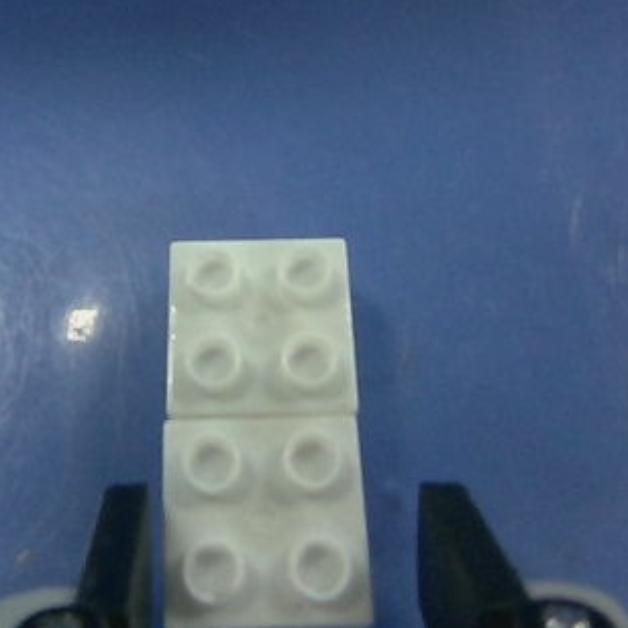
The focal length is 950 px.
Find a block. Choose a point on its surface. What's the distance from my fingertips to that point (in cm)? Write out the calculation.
Where the fingertips would meet: pixel (283, 539), depth ≈ 16.0 cm
Block: pixel (262, 341), depth ≈ 16.3 cm
Forward = object depth - fingertip depth = 16.3 - 16.0 = 0.3 cm
Right of the fingertips ≈ -0.4 cm
Down from the fingertips ≈ -3.3 cm
Distance = √(forward² + right² + down²) = √(0.3² + (-0.4)² + (-3.3)²) = 3.3 cm
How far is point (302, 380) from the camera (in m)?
0.157
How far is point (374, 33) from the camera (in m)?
0.218
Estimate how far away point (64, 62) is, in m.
0.217
